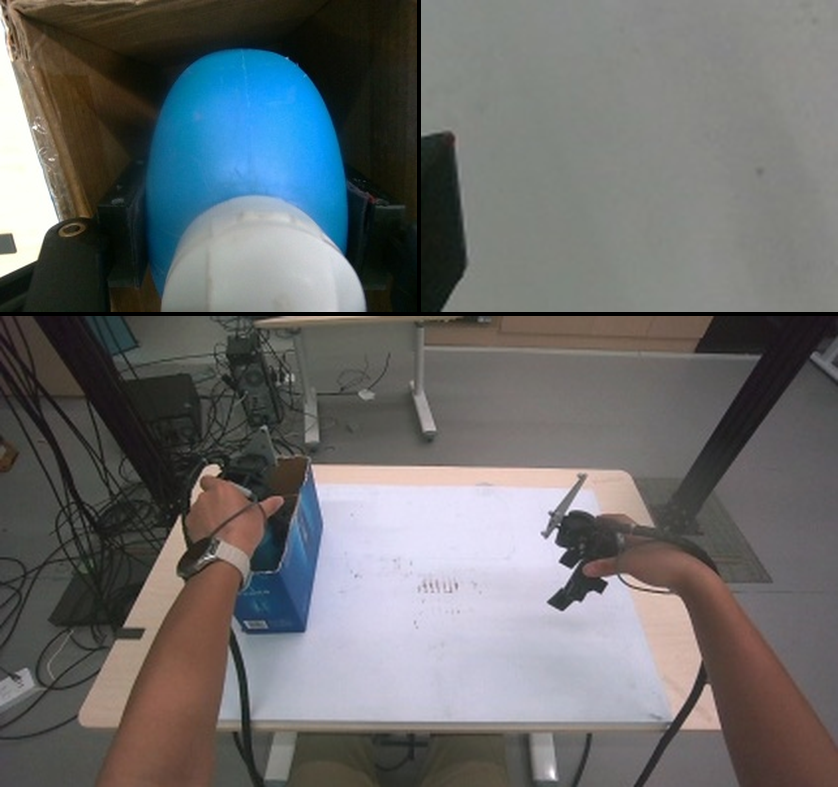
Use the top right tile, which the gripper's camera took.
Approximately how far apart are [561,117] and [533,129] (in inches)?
0.43

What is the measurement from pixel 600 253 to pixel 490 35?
0.282 ft

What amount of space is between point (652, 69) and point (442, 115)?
0.08 metres

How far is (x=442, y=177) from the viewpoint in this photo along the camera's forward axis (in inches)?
3.63

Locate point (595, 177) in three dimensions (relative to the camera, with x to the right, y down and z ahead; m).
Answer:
(-0.011, 0.007, 0.217)

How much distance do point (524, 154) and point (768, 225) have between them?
0.09 metres

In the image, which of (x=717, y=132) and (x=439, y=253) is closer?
(x=439, y=253)

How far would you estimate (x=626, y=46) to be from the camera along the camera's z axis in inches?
8.29

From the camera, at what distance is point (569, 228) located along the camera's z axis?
221mm

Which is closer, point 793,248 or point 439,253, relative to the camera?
point 439,253

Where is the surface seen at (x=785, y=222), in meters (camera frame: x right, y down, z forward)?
(0.053, 0.023, 0.208)

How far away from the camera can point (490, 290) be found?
228 mm

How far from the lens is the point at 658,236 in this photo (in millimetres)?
216

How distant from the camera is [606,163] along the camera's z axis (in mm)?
216

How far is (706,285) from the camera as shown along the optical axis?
21.5 cm

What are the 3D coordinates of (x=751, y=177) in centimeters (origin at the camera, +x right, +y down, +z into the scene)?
(4.2, 0.7, 20.8)

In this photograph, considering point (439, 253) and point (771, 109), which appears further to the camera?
point (771, 109)

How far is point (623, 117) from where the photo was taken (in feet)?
0.70

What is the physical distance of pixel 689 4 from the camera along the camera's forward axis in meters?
0.20

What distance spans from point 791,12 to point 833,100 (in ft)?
0.11

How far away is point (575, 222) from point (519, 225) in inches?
0.81
